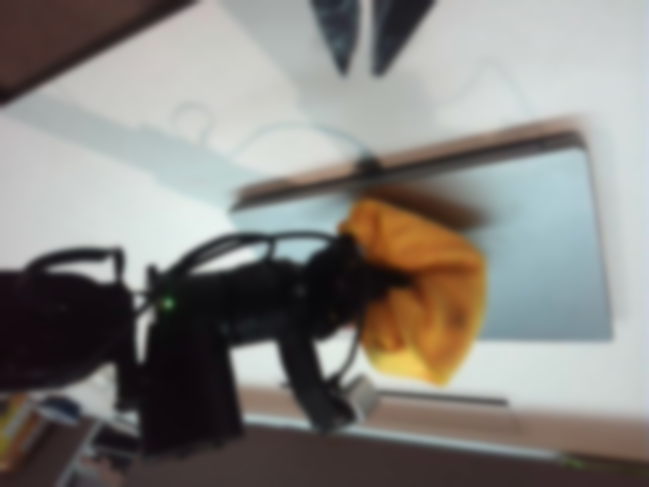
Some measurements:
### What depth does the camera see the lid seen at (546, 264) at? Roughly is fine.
39 cm.

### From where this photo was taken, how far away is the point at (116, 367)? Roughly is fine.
28 cm.

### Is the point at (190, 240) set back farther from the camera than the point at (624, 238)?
Yes.

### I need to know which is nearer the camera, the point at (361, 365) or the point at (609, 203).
The point at (609, 203).

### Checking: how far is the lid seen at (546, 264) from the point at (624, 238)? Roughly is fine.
6 cm.

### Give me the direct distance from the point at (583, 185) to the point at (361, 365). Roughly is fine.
42 cm.

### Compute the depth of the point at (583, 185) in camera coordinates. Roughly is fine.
33 cm.

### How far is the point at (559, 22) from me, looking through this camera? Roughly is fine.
28 cm.

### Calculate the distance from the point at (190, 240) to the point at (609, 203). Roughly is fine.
44 cm.

